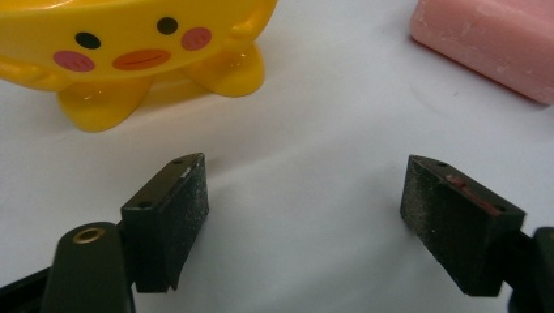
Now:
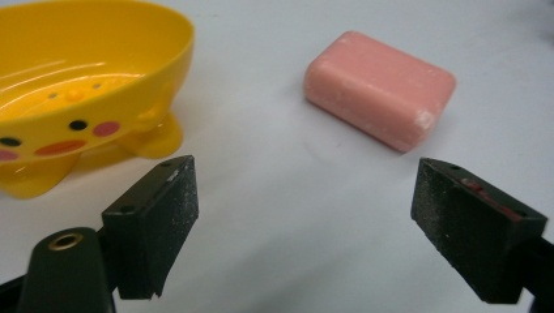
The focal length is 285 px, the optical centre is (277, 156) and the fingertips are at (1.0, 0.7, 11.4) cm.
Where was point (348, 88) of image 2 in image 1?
[485, 15]
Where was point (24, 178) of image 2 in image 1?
[92, 105]
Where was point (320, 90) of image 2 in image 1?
[438, 23]
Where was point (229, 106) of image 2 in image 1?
[316, 43]
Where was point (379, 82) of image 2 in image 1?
[531, 8]
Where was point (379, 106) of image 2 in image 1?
[530, 39]
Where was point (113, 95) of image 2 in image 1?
out of view
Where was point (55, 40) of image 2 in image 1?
out of view
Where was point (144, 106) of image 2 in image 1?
[242, 12]
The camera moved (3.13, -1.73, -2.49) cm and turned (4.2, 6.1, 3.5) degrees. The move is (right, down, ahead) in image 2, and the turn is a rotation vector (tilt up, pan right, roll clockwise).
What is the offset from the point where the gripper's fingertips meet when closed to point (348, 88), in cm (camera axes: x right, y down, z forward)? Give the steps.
Match in image 1: (485, 15)
Lens distortion: small
Without the rotation = (485, 15) rotated by (-4.2, -6.1, -3.5) degrees = (429, 38)
Shift in x = 429 - 348 = 81 px
Pixels from centre = 429 - 277 = 152 px
Depth = (focal length * move right - pixels from centre * move ahead) / shift = (285 * 3.13 - 152 * (-2.49)) / 81 = (892.05 - (-378.48)) / 81 = 1270.53 / 81 = 15.7 cm
Right of the camera = (x - centre x) * depth / focal length = (348 - 277) * 15.7 / 285 = 3.9 cm
Down from the camera = (y - centre y) * depth / focal length = (88 - 156) * 15.7 / 285 = -3.7 cm
Offset = (right, down, depth) - fingertips = (3.9, -3.7, 15.7) - (1.0, 0.7, 11.4) = (2.9, -4.4, 4.3) cm
Would the fingertips close on that exact spot? no
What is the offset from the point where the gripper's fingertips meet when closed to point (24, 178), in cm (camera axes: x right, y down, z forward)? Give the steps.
Match in image 1: (92, 105)
Lens distortion: small
Without the rotation = (92, 105) rotated by (-4.2, -6.1, -3.5) degrees = (45, 136)
Shift in y = 136 - 178 = -42 px
Pixels from centre = 136 - 156 = -20 px
Depth = (focal length * move down - pixels from centre * move ahead) / shift = (285 * (-1.73) - (-20) * (-2.49)) / (-42) = (-493.05 - 49.8) / (-42) = -542.85 / (-42) = 12.9 cm
Right of the camera = (x - centre x) * depth / focal length = (24 - 277) * 12.9 / 285 = -11.5 cm
Down from the camera = (y - centre y) * depth / focal length = (178 - 156) * 12.9 / 285 = 1.0 cm
Offset = (right, down, depth) - fingertips = (-11.5, 1.0, 12.9) - (1.0, 0.7, 11.4) = (-12.5, 0.3, 1.5) cm
Would the fingertips close on that exact spot? no
